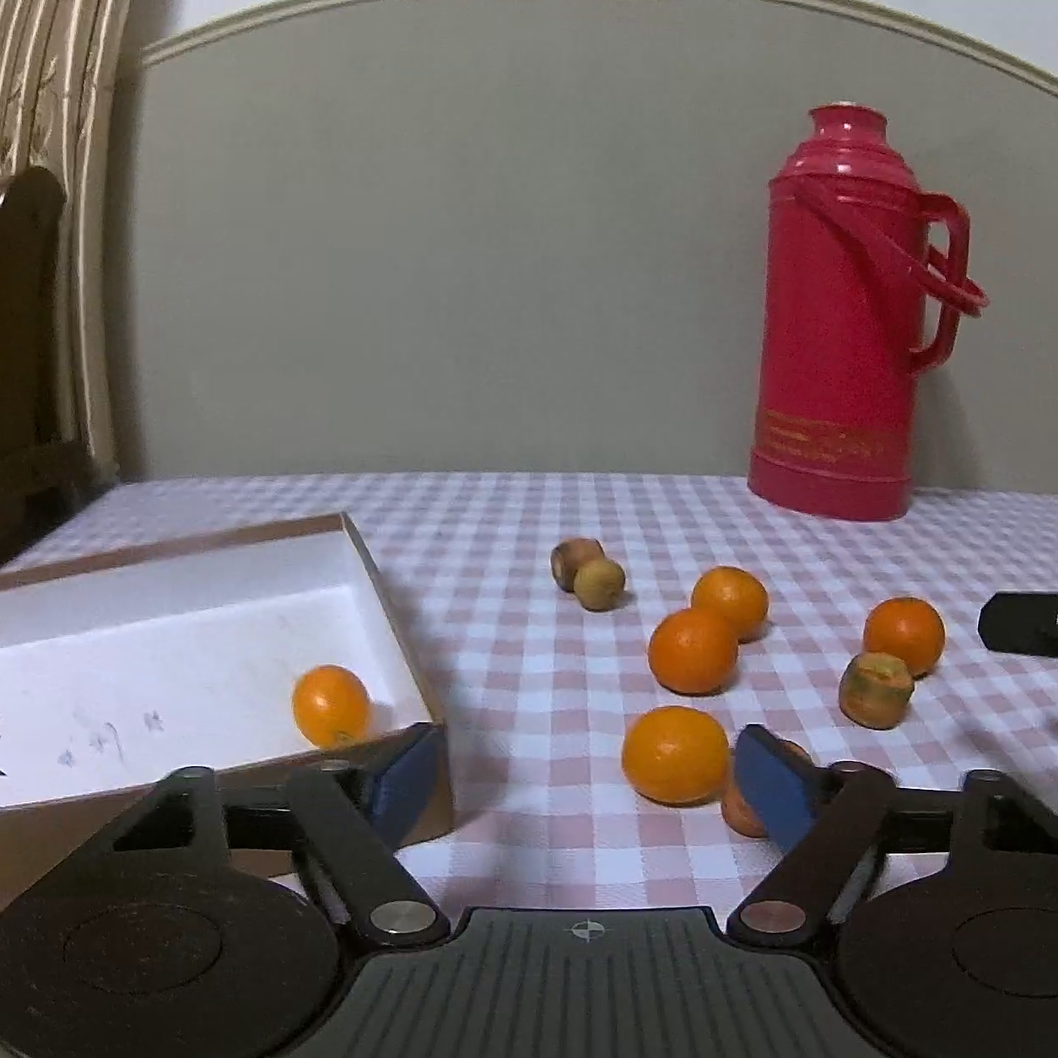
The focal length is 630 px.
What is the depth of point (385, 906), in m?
0.062
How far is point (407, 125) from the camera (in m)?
0.478
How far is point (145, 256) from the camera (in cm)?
50.5
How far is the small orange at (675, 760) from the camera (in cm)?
21.0
